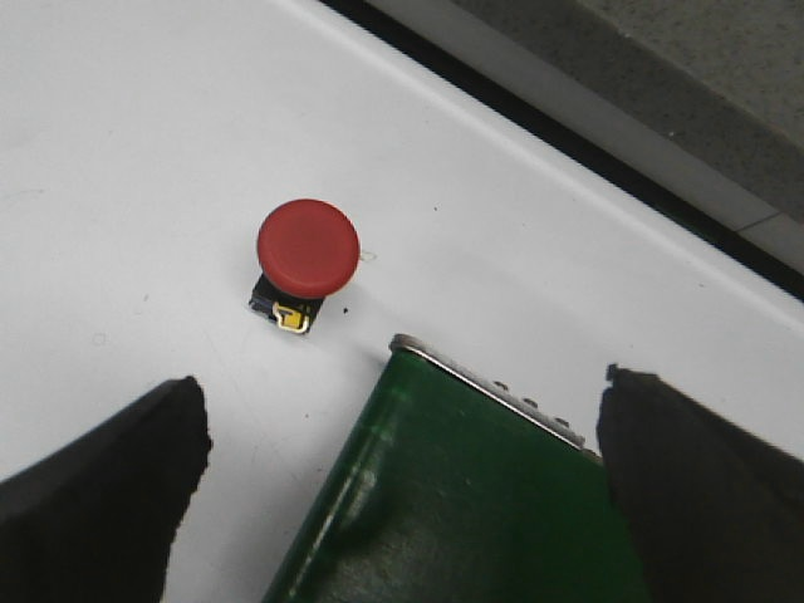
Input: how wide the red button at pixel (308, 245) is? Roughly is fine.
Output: 4 centimetres.
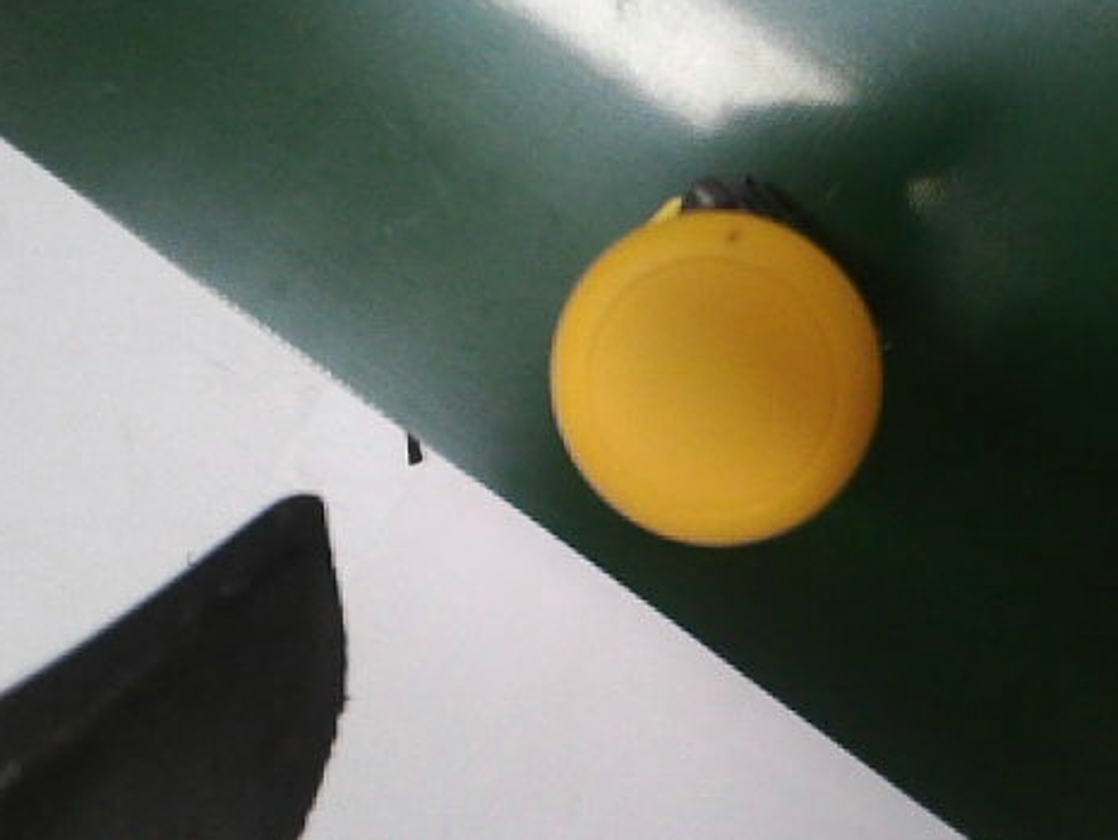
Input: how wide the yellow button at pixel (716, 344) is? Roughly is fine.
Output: 3 centimetres.
